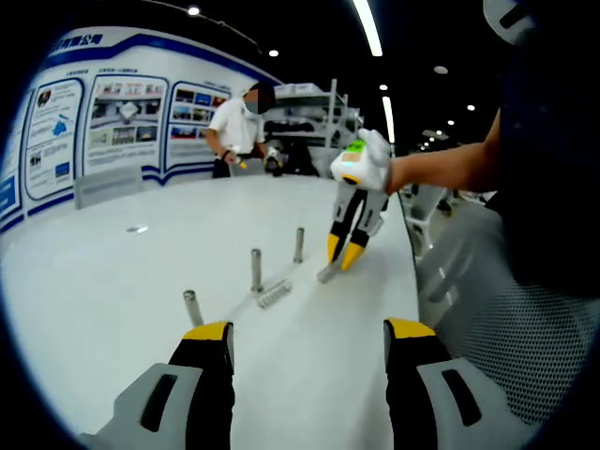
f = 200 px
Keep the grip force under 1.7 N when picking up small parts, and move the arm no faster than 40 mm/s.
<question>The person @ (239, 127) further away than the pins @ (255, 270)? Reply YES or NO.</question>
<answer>YES</answer>
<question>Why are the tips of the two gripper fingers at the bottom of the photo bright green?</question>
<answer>They're yellow, not green.</answer>
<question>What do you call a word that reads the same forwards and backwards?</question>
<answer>A word that reads the same in both directions is called a palindrome.</answer>
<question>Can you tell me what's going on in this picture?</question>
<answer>Yellow-tipped grippers are working over a white table with upright metal pins and a loose spring, while a person in a white shirt stands in the background near wall posters.</answer>
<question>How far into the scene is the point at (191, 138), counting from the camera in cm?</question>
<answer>192.3 cm</answer>
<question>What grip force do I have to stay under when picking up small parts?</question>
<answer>1.7 N</answer>
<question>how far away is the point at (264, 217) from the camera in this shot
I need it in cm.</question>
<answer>53.8 cm</answer>
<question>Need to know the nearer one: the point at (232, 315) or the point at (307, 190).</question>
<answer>the point at (232, 315)</answer>
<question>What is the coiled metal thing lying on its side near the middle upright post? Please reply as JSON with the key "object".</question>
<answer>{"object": "spring"}</answer>
